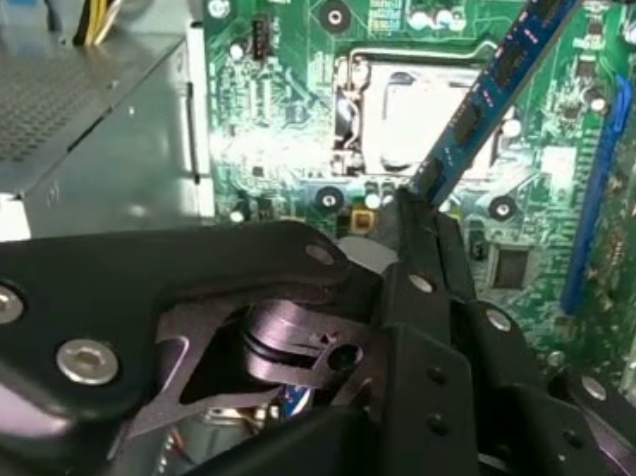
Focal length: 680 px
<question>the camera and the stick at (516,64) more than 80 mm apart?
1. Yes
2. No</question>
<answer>1</answer>
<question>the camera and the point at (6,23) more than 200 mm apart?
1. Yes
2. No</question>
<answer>1</answer>
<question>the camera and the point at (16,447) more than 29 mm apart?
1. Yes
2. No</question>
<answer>1</answer>
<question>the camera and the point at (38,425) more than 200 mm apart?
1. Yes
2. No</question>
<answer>2</answer>
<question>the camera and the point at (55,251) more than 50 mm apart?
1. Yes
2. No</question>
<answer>1</answer>
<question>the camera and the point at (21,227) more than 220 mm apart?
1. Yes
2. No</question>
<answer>2</answer>
